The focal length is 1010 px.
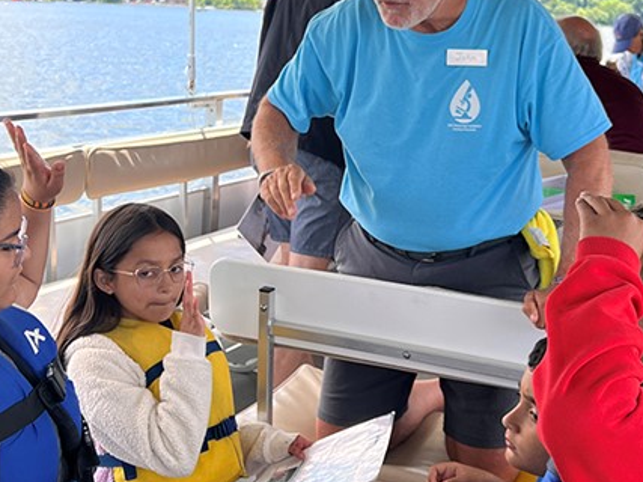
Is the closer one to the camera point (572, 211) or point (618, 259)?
point (618, 259)

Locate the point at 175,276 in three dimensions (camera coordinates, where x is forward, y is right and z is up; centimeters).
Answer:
(218, -31, -8)

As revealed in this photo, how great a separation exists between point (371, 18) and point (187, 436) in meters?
1.10

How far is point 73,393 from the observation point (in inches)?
68.9

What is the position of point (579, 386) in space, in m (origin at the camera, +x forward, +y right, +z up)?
(1.35, 0.35, -0.19)

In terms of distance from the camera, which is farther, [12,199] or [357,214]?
[357,214]

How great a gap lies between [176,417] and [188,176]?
176 inches

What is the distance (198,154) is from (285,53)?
2777mm

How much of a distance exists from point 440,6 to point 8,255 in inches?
47.5

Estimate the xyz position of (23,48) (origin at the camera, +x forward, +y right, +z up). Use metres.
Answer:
(64.28, -18.73, 12.09)

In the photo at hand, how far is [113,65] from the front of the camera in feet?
191

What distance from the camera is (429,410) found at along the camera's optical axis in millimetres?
2736

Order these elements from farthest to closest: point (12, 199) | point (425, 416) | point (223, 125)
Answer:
1. point (223, 125)
2. point (425, 416)
3. point (12, 199)

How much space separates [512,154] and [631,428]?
3.68ft

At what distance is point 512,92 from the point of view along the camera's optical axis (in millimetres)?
2296

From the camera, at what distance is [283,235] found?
12.9ft

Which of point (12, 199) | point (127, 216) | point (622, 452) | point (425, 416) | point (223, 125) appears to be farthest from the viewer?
point (223, 125)

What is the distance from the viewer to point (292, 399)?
2.89 meters

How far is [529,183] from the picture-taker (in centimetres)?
241

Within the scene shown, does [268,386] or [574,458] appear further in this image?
[268,386]

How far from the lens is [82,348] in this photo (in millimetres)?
2035

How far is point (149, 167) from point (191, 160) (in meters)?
0.43

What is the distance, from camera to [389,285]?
208 cm
